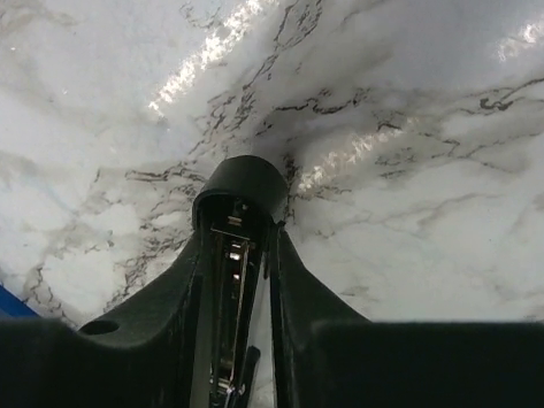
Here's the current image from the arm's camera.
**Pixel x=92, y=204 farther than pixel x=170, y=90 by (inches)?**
1.9 inches.

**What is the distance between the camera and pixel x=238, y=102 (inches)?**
6.6 inches.

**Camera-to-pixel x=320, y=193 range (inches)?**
7.1 inches.

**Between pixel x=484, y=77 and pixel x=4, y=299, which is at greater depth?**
Pixel x=4, y=299.

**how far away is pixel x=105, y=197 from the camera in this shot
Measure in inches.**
8.4 inches.

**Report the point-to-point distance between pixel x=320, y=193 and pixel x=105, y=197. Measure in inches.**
4.1 inches.

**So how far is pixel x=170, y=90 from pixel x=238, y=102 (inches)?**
1.1 inches.

